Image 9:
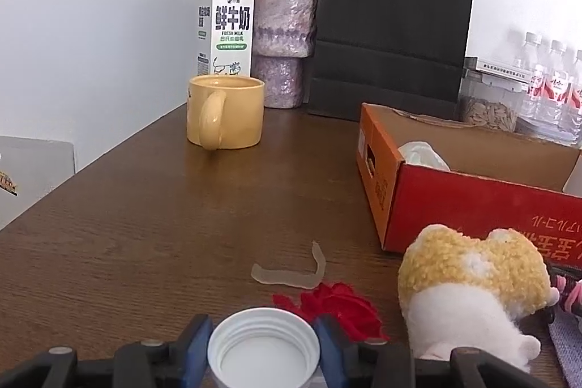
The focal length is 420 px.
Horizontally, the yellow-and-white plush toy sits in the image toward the right.
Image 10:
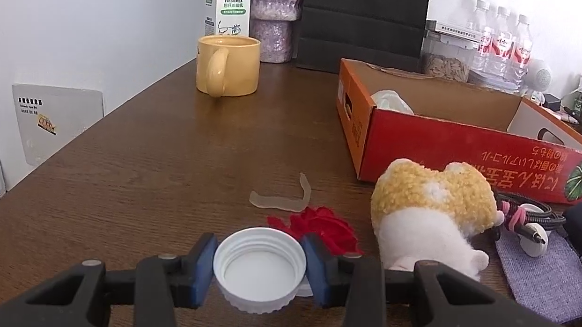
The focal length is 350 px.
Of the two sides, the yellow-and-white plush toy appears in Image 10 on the right.
